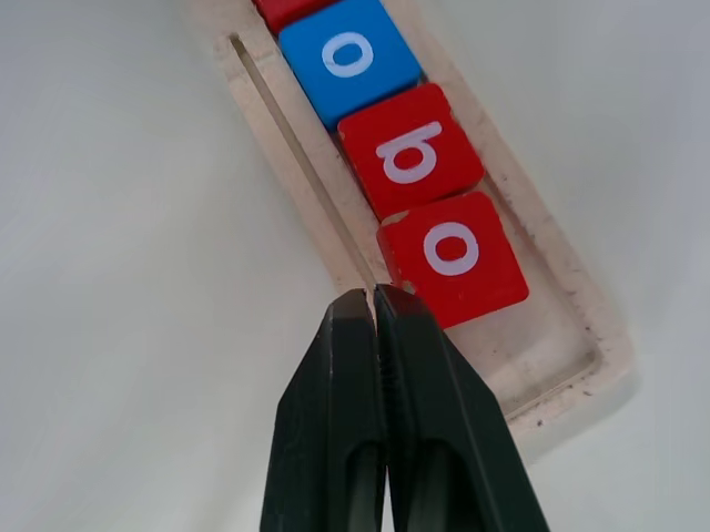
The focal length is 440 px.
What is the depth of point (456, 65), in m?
0.139
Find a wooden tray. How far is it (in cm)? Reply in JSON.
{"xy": [548, 351], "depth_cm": 11.4}
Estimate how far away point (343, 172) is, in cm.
13.2
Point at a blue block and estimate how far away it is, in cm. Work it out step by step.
Position in the image: (351, 36)
Edges: (301, 83), (397, 30)
Span in the image = sqrt((397 - 301)^2 + (83 - 30)^2) = 110 px
Real span ≈ 3.2 cm
Distance from the camera = focal length * real span / span in the image = 440 * 3.2 / 110 = 12.8 cm
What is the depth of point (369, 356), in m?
0.070
